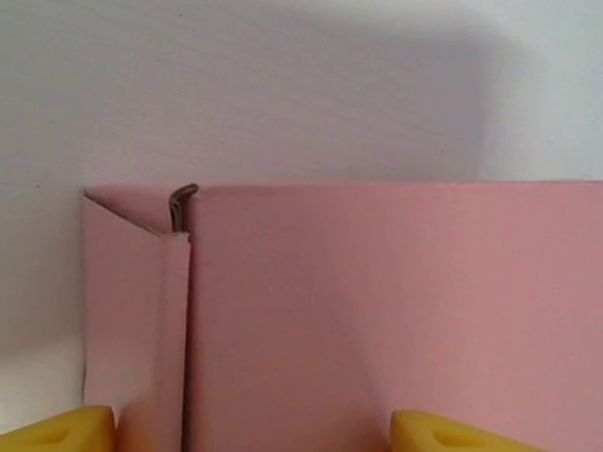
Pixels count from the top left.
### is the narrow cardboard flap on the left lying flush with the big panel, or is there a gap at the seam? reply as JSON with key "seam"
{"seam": "gap"}

### distance the narrow side panel near x=132, y=312 and the point at x=570, y=99
Answer in cm. Roughly is fine.
approx 22 centimetres

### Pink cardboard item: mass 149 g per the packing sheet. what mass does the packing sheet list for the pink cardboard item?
149 g

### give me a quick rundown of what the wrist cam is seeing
A pink cardboard item, likely a box, fills the lower part of the view, with a narrow folded section on its left and a wide flat panel on the right. It's against a pale, whitish surface with a soft shadow above it. Two yellow gripper fingertips poke in at the bottom edge.

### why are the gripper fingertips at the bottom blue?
They're not blue, they're yellow.

